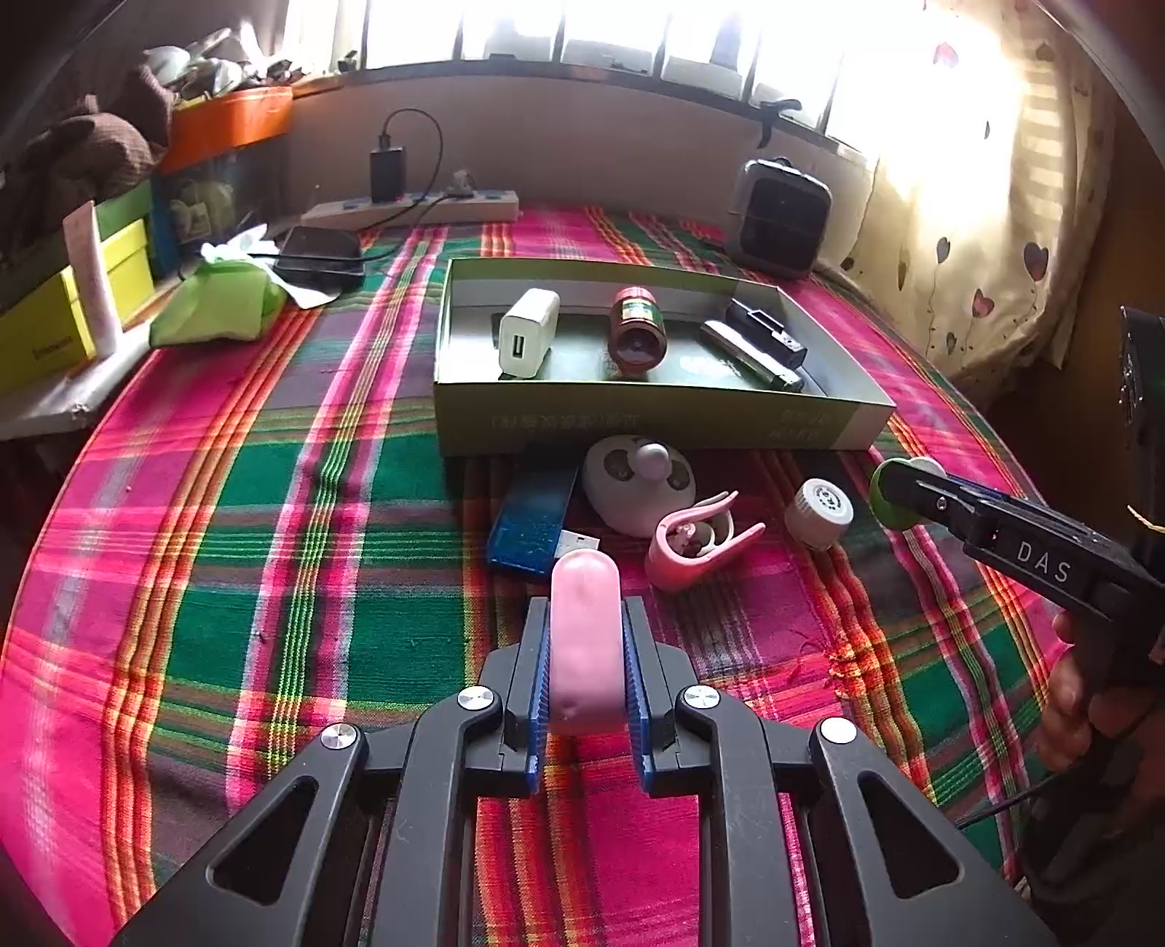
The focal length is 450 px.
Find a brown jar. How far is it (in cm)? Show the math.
Position in the image: (636, 326)
Opposite edges: (609, 336), (663, 326)
Span in the image = sqrt((663 - 609)^2 + (336 - 326)^2) = 55 px
Physical span: about 2.8 cm
Depth = focal length * physical span / span in the image = 450 * 2.8 / 55 = 22.9 cm
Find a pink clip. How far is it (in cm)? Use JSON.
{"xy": [695, 542], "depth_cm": 15.1}
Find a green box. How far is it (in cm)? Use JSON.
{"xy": [656, 426], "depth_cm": 18.3}
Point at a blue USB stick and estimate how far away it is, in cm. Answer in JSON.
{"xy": [531, 513], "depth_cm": 14.7}
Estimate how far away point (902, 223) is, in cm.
47.3
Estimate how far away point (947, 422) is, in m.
0.29
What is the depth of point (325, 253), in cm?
28.5
